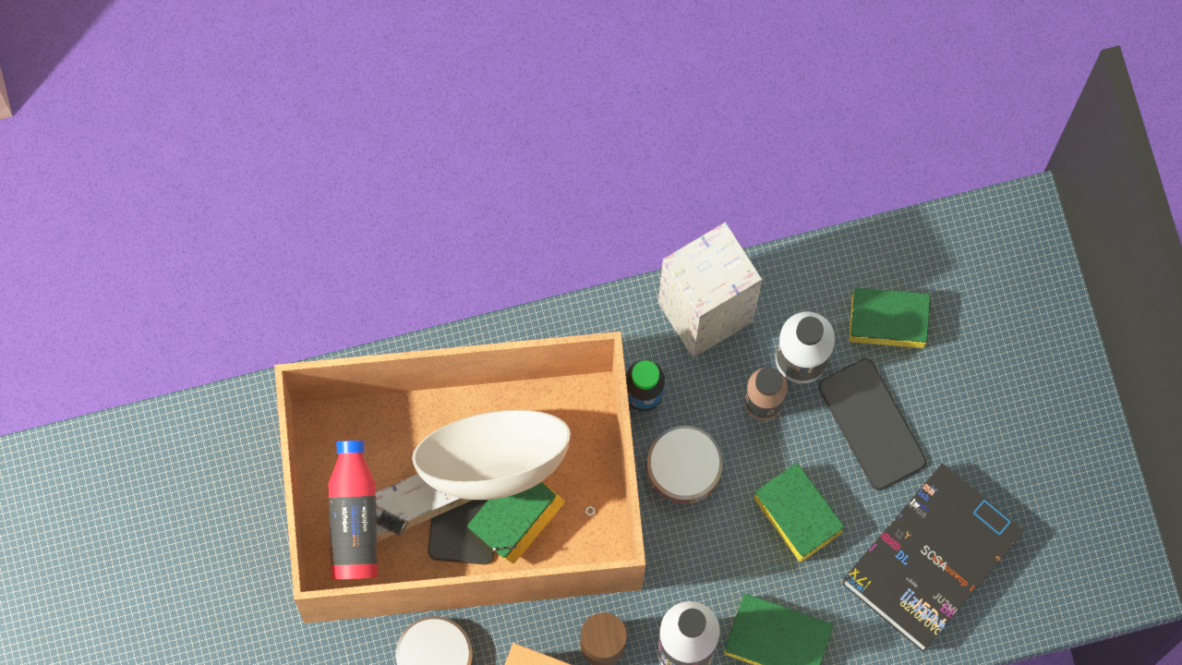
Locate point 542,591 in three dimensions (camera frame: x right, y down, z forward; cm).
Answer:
(-5.4, 28.7, 417.8)

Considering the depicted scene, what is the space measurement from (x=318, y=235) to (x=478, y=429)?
986 mm

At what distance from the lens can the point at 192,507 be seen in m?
4.255

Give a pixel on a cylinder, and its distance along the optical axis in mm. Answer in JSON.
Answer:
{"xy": [603, 639], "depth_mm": 4152}

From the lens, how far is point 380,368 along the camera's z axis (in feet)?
13.630

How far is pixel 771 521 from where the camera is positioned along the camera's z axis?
424.8 cm

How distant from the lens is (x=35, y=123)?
518.4 cm

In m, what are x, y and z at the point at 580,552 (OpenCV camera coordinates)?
(-0.012, 0.248, 4.245)

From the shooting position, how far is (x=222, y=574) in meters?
4.238

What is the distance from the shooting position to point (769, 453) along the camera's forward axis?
4.276 meters

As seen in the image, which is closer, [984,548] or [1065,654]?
[984,548]

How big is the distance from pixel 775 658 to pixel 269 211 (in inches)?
50.20

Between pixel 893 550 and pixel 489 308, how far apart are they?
1.066 metres

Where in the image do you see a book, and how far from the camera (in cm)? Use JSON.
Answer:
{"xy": [932, 557], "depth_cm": 421.6}

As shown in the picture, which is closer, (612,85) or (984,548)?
(984,548)

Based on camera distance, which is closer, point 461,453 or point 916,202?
point 461,453

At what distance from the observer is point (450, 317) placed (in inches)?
201.89

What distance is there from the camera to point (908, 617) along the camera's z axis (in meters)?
4.201

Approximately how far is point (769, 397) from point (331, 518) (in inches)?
19.87
